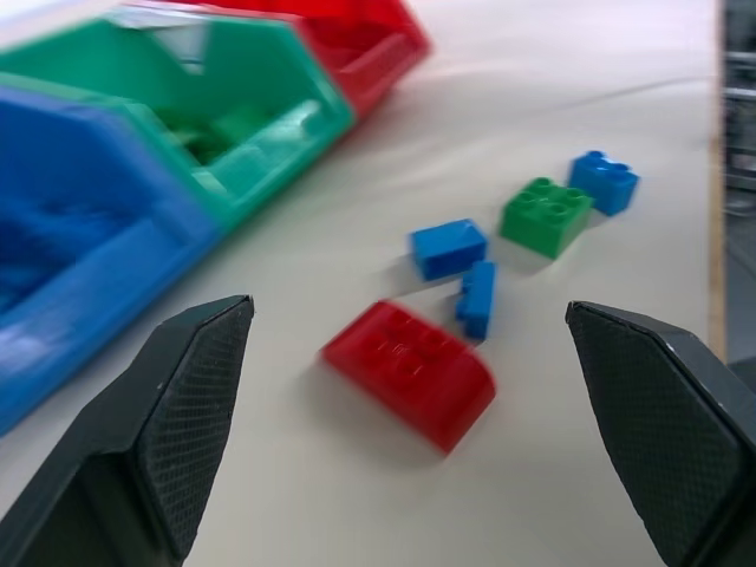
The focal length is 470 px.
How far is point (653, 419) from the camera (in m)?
0.072
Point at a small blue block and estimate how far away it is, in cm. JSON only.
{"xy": [476, 300], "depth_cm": 18.9}
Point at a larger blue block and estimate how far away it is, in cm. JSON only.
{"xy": [450, 249], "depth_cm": 21.2}
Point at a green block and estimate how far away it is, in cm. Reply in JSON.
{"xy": [545, 215], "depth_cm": 21.6}
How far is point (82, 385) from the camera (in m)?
0.185
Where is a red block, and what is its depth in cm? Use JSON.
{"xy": [409, 372], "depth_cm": 16.0}
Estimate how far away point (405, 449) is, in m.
0.155
